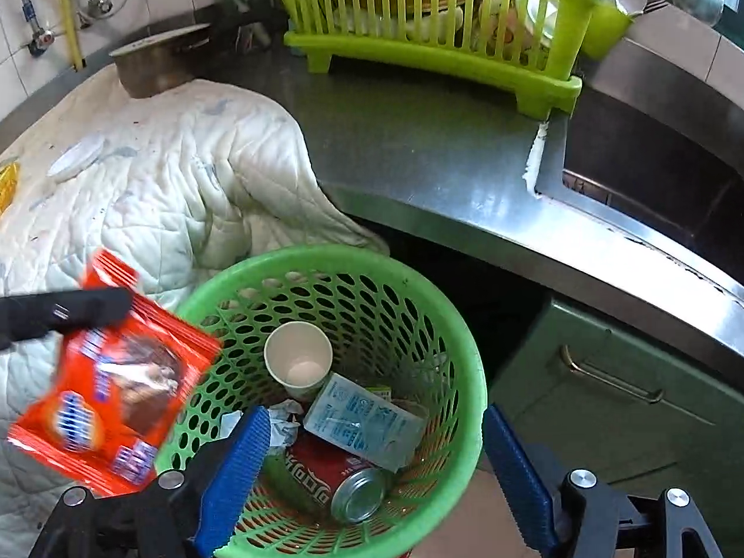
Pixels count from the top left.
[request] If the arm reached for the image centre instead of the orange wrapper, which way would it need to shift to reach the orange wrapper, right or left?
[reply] left
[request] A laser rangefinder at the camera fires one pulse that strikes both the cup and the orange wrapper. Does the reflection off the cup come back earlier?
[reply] no
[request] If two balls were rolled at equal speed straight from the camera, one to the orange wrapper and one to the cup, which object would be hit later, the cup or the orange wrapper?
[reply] the cup
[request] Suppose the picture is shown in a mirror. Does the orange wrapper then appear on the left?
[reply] no
